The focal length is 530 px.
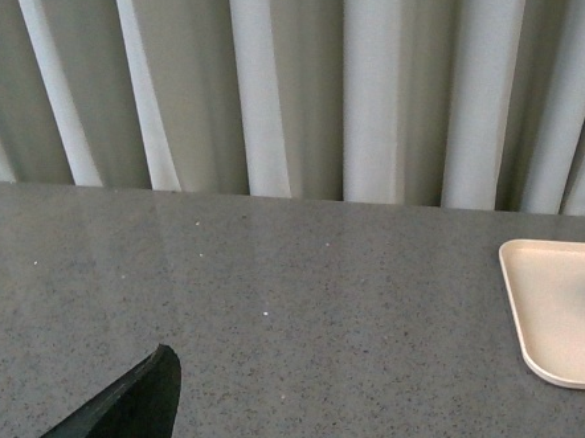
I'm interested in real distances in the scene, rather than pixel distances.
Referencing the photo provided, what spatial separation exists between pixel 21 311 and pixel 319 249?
0.304 metres

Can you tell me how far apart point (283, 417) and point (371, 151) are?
1.228 feet

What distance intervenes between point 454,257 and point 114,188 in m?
0.478

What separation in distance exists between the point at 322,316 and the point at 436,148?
310 mm

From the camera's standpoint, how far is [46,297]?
0.541m

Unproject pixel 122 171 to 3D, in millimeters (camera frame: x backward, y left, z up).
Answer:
(-781, 240, 66)

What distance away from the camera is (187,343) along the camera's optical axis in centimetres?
46.5

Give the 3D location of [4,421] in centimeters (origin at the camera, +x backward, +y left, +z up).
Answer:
(-39.9, 21.2, -15.0)

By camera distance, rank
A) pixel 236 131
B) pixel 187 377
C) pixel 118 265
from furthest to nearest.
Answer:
pixel 236 131 → pixel 118 265 → pixel 187 377

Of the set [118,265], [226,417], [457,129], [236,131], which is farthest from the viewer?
[236,131]

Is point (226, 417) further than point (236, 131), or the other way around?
point (236, 131)

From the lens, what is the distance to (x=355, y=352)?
44.3 centimetres

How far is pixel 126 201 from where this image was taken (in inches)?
28.64

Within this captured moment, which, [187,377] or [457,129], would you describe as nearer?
[187,377]

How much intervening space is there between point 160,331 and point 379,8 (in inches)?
15.58

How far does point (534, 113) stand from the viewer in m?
0.622

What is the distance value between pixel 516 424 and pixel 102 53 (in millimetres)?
626

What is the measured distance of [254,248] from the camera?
0.606m

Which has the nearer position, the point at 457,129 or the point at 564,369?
the point at 564,369

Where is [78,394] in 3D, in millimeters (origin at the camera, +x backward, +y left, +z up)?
(-418, 166, -138)

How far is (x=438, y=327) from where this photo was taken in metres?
0.467

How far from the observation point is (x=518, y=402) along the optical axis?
1.258 feet

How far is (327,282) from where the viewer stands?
53.9cm
